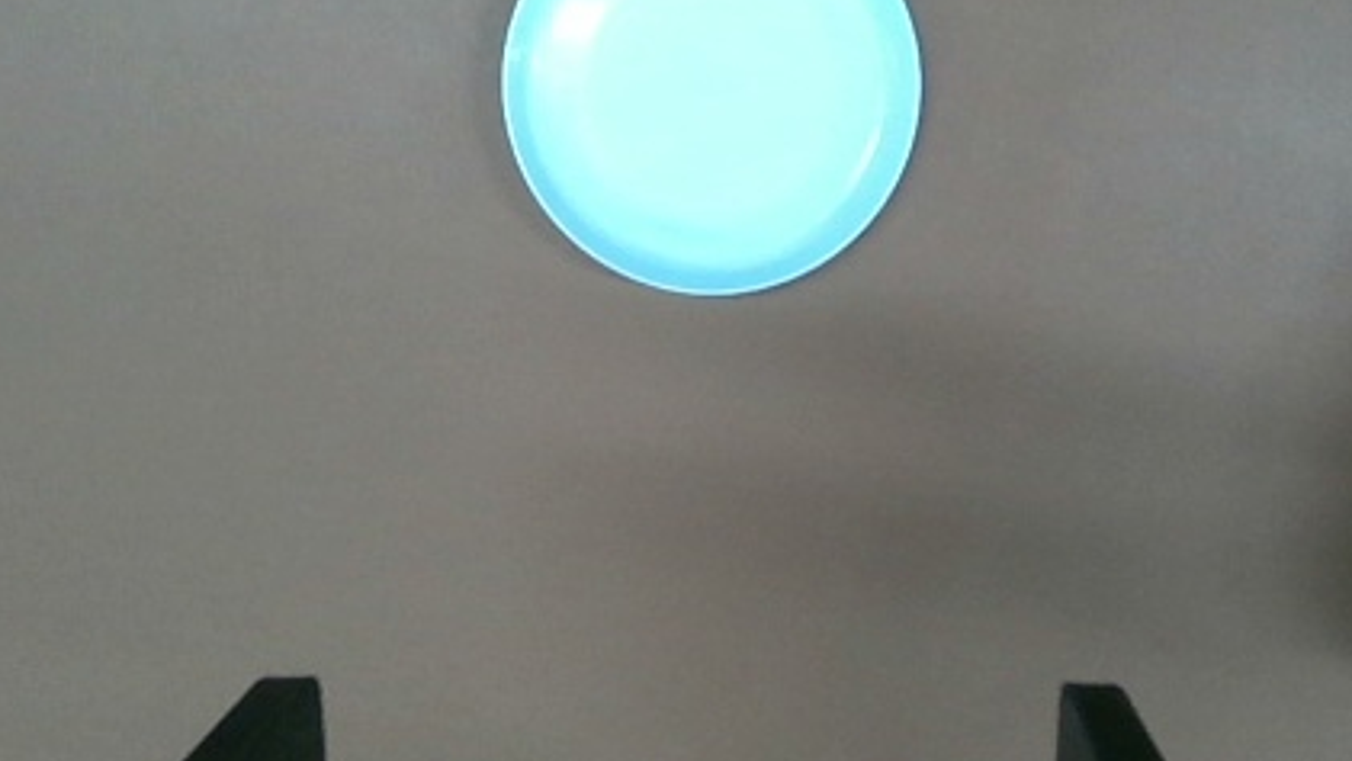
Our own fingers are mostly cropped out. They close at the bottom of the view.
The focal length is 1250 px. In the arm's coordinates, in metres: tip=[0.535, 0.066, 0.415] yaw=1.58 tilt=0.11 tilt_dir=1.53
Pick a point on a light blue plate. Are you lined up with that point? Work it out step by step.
Light blue plate: pixel (714, 78)
Going straight down, the gripper lands at: (646, 334)
Gap right in the image ≈ 0.033 m
Gap up in the image ≈ 0.117 m
Image right, in the arm's axes = (cos(yaw), sin(yaw)) = (cos(1.58), sin(1.58)) = (-0.009, 1.000)
Image up, in the arm's axes = (-sin(yaw), cos(yaw)) = (-1.000, -0.009)
Move = gap right · image right + gap up · image up = 0.033 · (-0.009, 1.000) + 0.117 · (-1.000, -0.009) = (-0.117, 0.032) m
Goal = tip + move = (0.535, 0.066) + (-0.117, 0.032) = (0.418, 0.098) m
Length of the move = √((-0.117)² + 0.032²) = 0.121 m
Lined up (within 0.02 m)? 0.121 ≥ 0.02, so no
